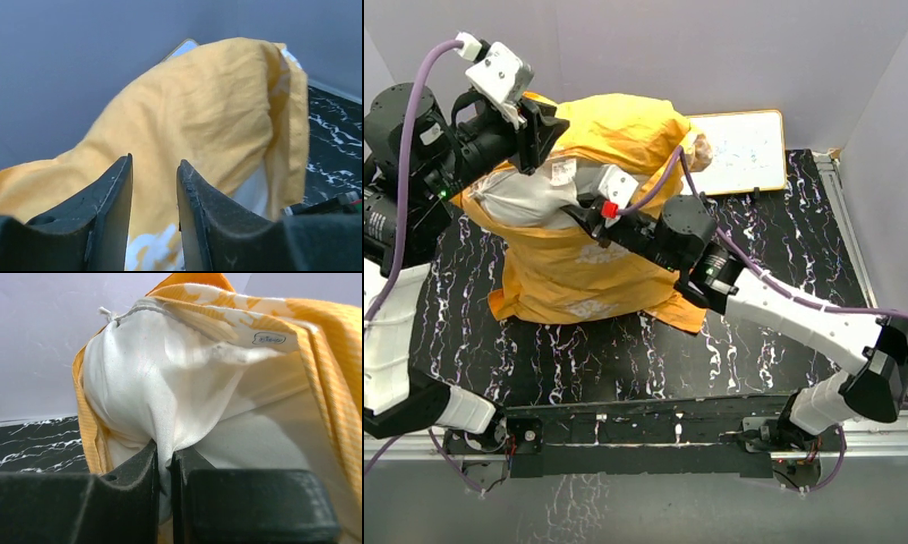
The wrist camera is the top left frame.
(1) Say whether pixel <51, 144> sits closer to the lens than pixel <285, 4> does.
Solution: Yes
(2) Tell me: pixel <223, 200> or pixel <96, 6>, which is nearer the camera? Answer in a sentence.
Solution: Comparing pixel <223, 200> and pixel <96, 6>, the smaller distance from the camera belongs to pixel <223, 200>.
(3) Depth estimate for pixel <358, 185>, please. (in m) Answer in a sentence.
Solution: From where the picture was taken, pixel <358, 185> is about 0.690 metres away.
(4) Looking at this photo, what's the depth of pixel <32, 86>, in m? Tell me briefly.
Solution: The photo places pixel <32, 86> at a depth of 0.603 metres.
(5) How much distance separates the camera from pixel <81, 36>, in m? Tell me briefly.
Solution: Pixel <81, 36> lies at roughly 0.631 metres from the camera.
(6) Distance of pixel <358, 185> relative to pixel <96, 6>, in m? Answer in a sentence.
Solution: Measured in 3D, the distance from pixel <96, 6> to pixel <358, 185> is 0.688 metres.
